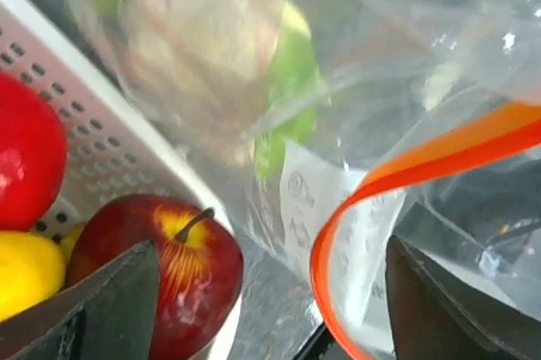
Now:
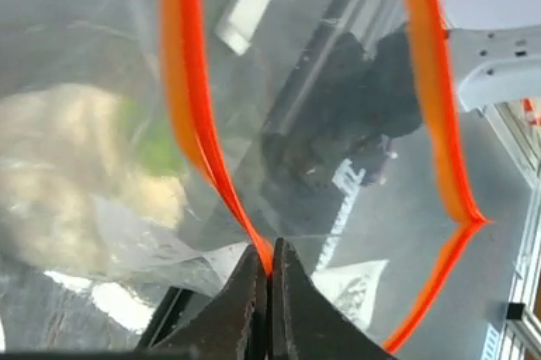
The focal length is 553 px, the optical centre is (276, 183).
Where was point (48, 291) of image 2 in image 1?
hidden
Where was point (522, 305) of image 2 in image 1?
out of view
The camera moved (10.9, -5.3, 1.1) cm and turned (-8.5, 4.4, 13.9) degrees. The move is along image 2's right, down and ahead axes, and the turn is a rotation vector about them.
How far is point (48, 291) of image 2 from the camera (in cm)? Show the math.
In image 1: hidden, so can't triangulate
Depth ≈ 38.0 cm
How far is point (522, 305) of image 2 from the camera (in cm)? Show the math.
In image 1: out of view, so can't triangulate
Depth ≈ 83.8 cm
